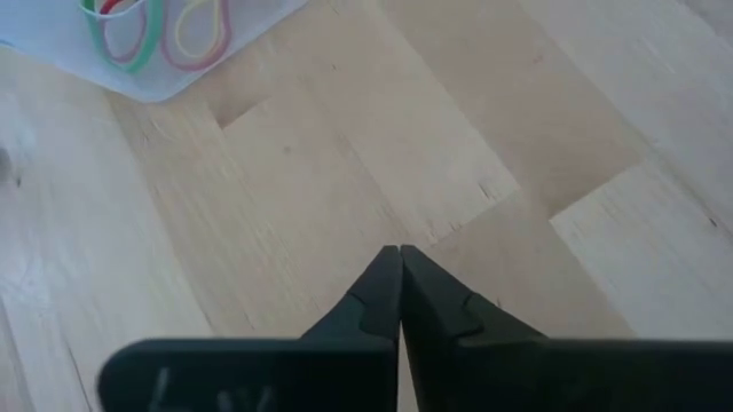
Prompt: More than 8 cm between the camera and the point at [25, 236]? Yes or no?
Response: yes

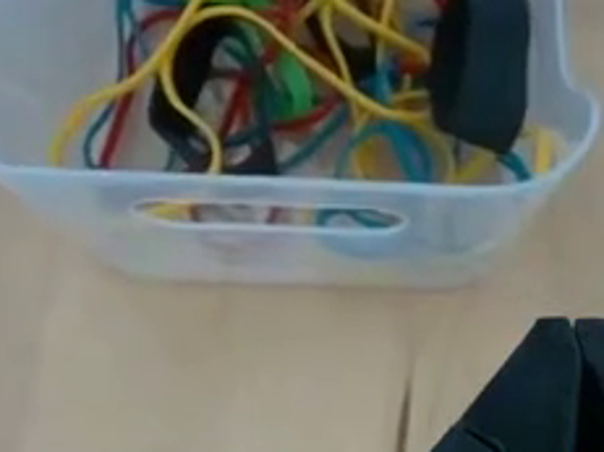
Prompt: More than 50 cm between the camera and the point at [32, 414]? Yes or no?
Response: no

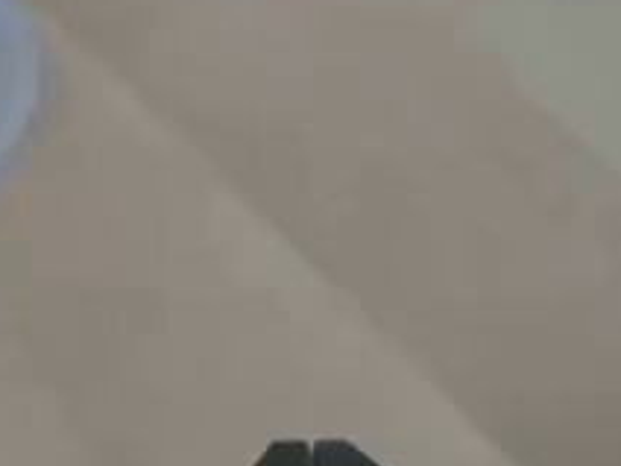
Prompt: More than 9 cm between the camera and the point at [48, 420]? Yes or no?
Response: yes

